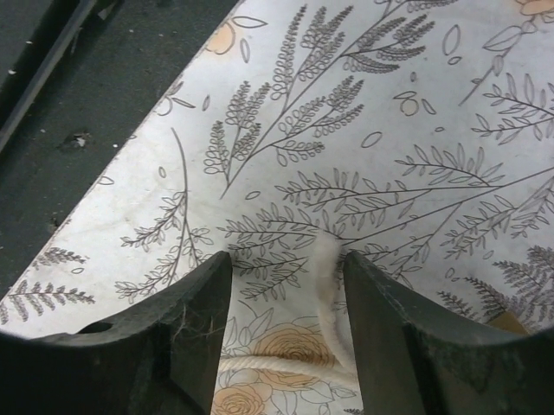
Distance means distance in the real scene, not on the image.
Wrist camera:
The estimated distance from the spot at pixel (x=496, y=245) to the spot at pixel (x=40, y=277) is 7 inches.
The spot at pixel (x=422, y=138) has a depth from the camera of 5 inches.
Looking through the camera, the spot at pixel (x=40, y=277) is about 6 inches away.
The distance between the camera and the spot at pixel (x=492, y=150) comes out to 5 inches.
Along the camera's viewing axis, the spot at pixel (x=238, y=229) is 6 inches out.
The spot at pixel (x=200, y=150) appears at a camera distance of 5 inches.
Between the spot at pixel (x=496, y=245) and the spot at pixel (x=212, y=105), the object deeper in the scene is the spot at pixel (x=496, y=245).
